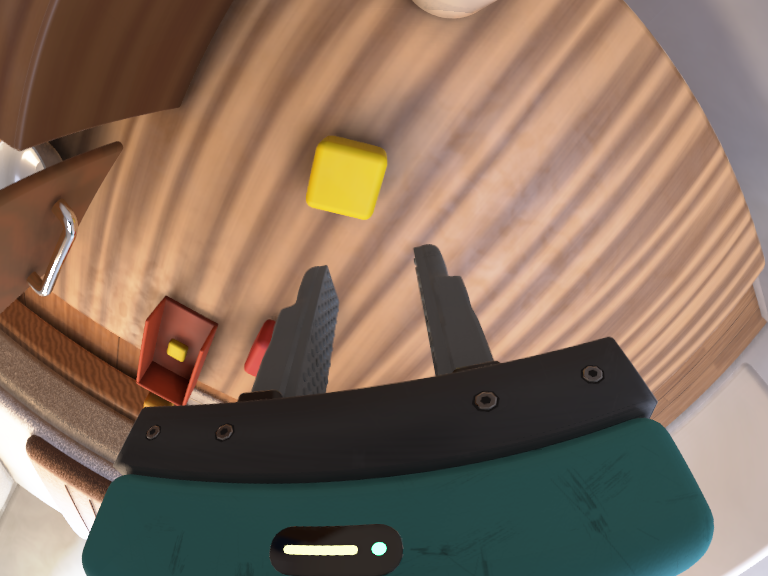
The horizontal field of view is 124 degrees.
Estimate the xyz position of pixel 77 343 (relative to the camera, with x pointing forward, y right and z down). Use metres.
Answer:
(1.407, -1.656, 0.300)

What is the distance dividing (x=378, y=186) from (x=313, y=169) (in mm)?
55

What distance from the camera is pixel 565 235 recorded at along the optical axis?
14.14 inches

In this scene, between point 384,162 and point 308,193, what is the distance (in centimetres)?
6.8

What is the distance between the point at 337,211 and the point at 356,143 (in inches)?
2.44

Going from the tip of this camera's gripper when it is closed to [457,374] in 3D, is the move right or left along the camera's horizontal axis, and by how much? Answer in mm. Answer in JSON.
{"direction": "right", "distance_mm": 18}

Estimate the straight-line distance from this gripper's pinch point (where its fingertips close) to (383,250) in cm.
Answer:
21.7

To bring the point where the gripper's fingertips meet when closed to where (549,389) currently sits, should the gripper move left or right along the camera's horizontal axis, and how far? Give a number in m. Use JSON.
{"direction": "right", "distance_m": 0.033}

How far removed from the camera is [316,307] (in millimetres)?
122

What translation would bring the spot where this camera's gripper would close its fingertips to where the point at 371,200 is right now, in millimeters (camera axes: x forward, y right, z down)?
(136, -6, -67)

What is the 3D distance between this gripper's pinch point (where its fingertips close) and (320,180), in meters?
0.157

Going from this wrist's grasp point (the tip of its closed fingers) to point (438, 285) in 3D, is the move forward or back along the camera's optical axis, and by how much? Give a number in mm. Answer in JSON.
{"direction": "back", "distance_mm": 38}

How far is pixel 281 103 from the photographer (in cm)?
28.6

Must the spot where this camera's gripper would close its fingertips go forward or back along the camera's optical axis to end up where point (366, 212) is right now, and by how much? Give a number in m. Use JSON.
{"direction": "forward", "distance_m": 0.141}

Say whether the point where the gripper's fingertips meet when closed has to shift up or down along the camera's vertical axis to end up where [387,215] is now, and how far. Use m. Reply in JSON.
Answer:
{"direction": "up", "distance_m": 0.066}

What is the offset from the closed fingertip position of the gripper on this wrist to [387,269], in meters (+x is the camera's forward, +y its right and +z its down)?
(0.226, 0.008, -0.014)

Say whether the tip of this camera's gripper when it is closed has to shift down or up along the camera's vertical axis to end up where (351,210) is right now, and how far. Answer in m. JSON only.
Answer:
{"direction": "up", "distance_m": 0.059}

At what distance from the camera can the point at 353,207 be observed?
29.1cm

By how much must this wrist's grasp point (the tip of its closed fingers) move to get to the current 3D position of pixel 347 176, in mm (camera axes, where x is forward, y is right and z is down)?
(124, -25, -85)

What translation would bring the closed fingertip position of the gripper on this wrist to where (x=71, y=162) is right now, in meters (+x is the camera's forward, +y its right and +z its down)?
(0.003, -0.195, -0.075)
